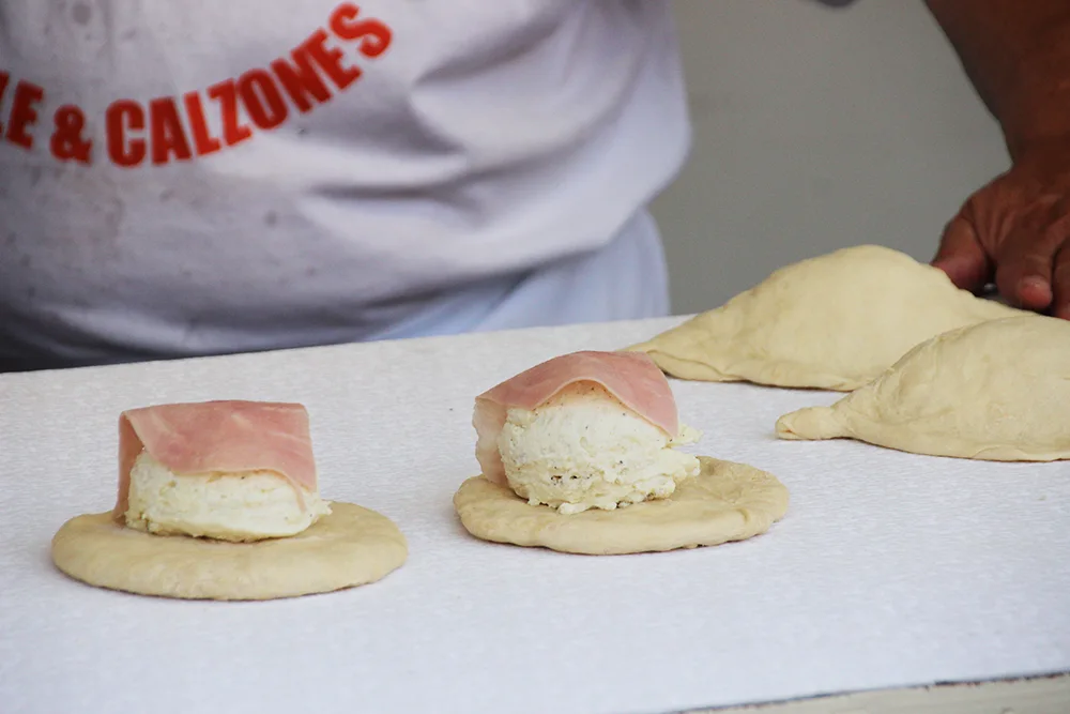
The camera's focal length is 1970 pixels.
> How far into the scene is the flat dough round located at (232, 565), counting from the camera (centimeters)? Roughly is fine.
around 73 centimeters
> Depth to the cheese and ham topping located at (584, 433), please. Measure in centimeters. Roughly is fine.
around 79 centimeters
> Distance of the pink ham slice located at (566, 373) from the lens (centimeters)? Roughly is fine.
around 79 centimeters
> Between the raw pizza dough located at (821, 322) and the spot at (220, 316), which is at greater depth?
the spot at (220, 316)
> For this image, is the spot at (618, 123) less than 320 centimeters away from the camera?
yes
